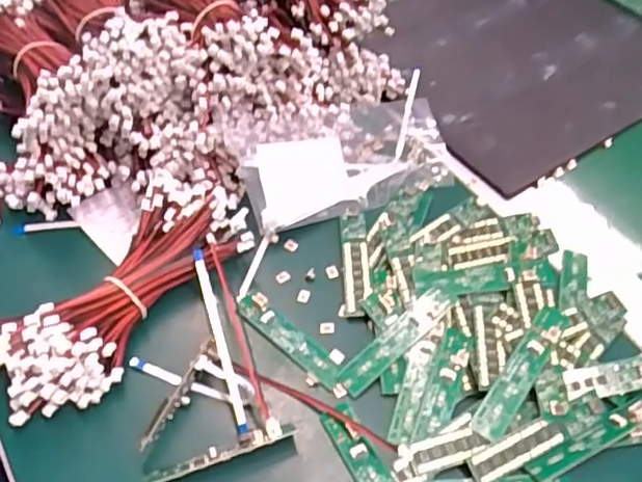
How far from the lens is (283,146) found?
1.450 feet

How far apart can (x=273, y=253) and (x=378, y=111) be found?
0.152m

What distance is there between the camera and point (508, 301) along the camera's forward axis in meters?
0.385

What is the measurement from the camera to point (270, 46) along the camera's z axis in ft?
1.356

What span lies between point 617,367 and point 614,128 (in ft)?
0.765

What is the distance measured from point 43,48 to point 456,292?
0.324 m

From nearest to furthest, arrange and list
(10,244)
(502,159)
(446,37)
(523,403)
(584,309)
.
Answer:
1. (523,403)
2. (584,309)
3. (10,244)
4. (502,159)
5. (446,37)

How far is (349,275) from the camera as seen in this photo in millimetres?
406

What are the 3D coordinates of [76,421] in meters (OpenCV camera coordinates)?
(-0.136, 0.100, 0.346)

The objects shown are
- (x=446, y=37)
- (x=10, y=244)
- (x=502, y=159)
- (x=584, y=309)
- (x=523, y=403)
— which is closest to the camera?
(x=523, y=403)

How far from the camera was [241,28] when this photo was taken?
0.402 metres

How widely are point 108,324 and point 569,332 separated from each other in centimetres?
27.0

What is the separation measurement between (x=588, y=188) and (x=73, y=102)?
0.369 metres

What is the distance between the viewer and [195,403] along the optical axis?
1.163 ft

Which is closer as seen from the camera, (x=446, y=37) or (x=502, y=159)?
(x=502, y=159)

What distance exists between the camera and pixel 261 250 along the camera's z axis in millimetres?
421

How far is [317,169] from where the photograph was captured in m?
0.449

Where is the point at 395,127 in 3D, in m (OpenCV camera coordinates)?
(0.059, -0.090, 0.492)

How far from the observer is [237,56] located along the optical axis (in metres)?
0.403

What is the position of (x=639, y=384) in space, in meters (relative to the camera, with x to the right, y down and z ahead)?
(0.181, 0.082, 0.355)

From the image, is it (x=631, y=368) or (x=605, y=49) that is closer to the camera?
(x=631, y=368)

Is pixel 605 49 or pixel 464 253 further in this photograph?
pixel 605 49

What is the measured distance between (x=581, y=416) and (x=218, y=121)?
0.952 ft
